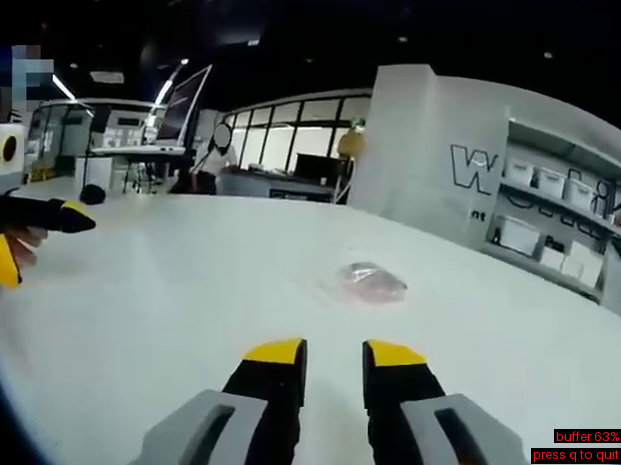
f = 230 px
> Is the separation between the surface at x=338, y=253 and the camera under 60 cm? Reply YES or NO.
YES
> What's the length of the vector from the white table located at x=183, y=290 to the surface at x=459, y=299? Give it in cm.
roughly 36.6 cm
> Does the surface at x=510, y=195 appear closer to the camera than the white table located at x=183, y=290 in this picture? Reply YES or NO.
NO
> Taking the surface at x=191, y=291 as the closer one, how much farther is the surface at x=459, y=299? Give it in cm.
roughly 9.3 cm
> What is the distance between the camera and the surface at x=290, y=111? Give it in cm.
roughly 456.2 cm
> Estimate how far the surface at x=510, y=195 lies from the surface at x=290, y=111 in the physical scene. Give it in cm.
roughly 441.3 cm
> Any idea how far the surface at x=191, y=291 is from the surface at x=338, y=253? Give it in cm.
roughly 26.3 cm
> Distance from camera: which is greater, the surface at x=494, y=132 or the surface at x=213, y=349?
the surface at x=494, y=132
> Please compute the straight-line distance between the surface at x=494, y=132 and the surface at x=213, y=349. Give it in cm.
roughly 299.1 cm
